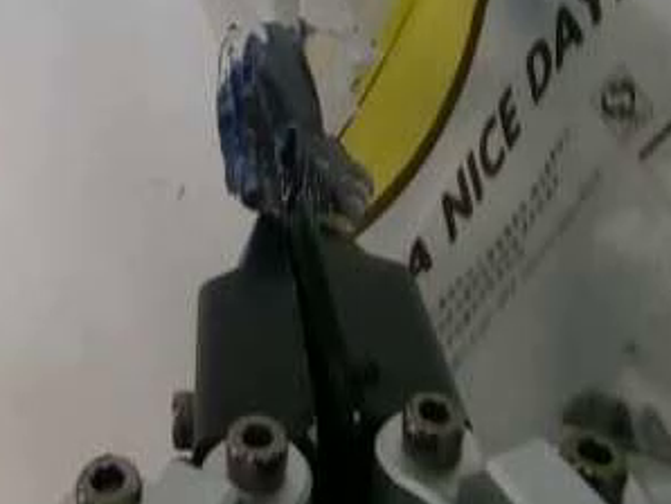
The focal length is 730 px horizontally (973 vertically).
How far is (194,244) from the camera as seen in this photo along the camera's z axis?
56.5 cm

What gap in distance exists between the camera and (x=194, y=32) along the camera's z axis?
19.83 inches

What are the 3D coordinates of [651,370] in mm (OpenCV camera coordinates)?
(177, 50, 451)

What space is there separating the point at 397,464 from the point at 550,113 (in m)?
0.358

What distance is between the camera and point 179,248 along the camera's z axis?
573 mm

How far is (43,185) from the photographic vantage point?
1.994 ft

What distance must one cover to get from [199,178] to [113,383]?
0.655 feet

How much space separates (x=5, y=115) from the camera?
596mm

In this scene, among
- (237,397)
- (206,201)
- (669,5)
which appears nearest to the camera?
(237,397)

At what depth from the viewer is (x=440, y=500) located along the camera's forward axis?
88 mm

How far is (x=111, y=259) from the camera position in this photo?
606 millimetres

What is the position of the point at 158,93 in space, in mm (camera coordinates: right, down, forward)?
(-133, -89, 532)

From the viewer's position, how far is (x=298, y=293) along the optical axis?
120mm

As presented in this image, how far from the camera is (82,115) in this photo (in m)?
0.566

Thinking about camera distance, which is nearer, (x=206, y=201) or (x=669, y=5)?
(x=669, y=5)

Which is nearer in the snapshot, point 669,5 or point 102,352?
point 669,5

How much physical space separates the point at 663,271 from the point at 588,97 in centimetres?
8.4

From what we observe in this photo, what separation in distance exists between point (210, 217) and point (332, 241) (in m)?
0.437

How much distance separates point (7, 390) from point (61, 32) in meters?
0.320

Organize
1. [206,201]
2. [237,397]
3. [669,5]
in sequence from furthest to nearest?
[206,201] → [669,5] → [237,397]

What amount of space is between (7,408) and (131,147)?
31.2 centimetres

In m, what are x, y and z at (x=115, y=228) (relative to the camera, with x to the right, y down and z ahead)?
(-0.184, -0.015, 0.592)

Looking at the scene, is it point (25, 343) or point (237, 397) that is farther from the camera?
point (25, 343)
